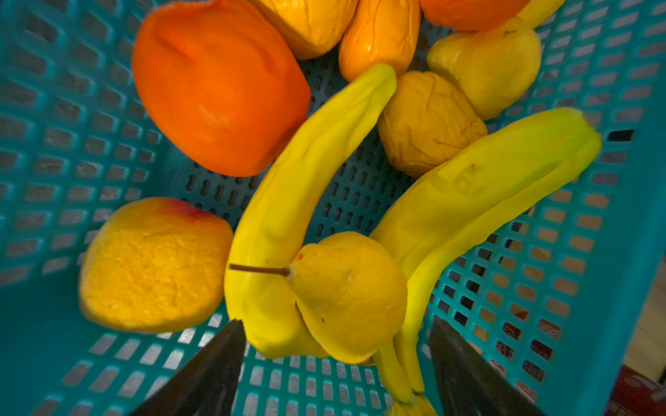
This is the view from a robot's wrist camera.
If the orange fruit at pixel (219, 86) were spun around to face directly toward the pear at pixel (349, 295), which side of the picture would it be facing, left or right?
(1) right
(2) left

1

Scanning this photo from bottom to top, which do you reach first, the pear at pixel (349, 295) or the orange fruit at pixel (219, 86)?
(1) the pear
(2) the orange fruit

1

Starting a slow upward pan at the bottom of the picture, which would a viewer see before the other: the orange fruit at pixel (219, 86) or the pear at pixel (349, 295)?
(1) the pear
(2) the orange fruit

1

